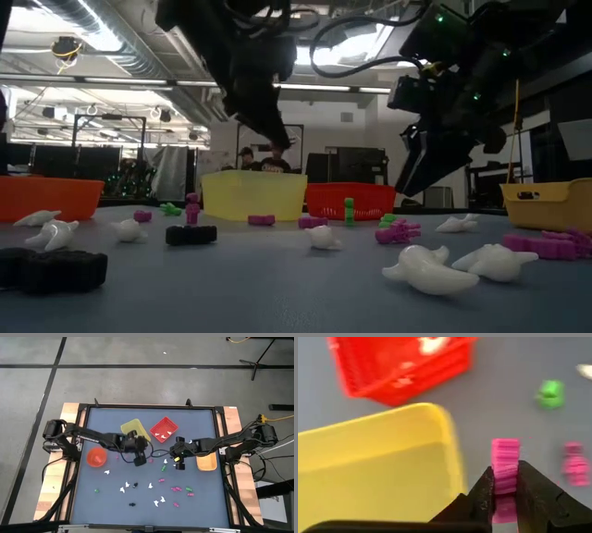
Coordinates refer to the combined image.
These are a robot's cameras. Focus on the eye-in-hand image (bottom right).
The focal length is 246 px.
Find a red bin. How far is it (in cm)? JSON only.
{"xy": [397, 338], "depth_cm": 26.4}
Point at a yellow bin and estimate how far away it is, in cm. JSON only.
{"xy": [340, 481], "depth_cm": 22.4}
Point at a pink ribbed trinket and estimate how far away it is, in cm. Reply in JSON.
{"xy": [506, 457], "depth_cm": 9.9}
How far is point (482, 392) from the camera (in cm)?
23.3
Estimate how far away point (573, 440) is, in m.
0.207
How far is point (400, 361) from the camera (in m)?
0.254
